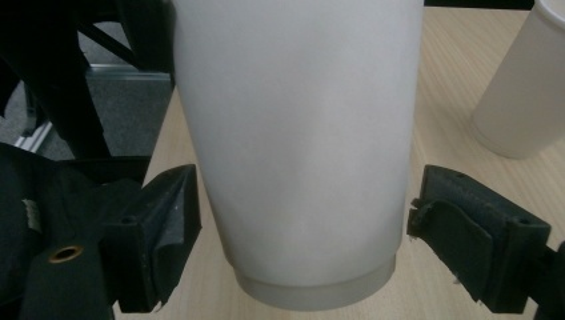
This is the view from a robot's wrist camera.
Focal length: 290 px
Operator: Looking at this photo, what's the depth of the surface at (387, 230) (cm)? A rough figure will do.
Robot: about 8 cm
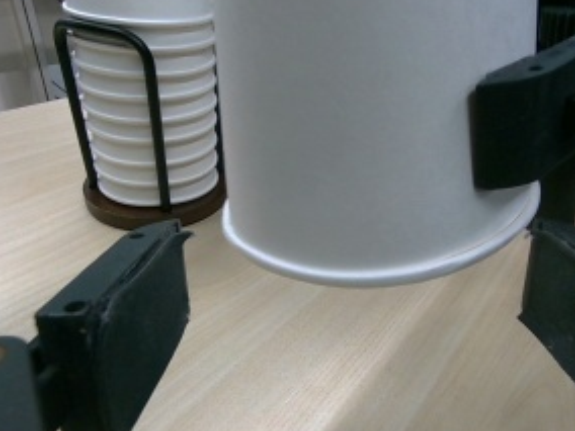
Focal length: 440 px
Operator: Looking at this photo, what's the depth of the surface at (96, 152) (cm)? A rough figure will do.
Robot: about 29 cm
